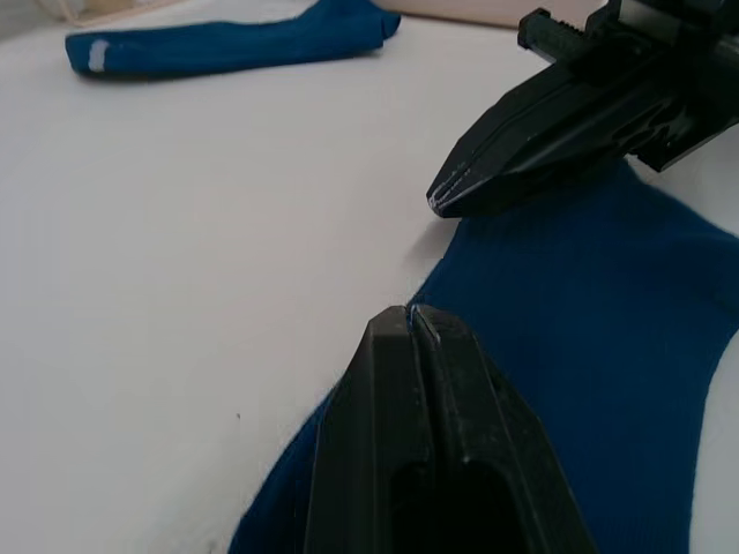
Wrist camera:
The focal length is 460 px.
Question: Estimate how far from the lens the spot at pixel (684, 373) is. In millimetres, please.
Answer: 113 millimetres

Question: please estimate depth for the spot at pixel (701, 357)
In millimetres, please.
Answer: 117 millimetres

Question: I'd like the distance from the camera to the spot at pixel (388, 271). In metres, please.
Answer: 0.144 metres

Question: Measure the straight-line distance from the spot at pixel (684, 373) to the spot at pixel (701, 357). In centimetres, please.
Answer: 0.8 centimetres

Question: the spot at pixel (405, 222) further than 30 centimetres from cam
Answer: No

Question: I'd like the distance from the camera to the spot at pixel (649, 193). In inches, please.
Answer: 6.2 inches

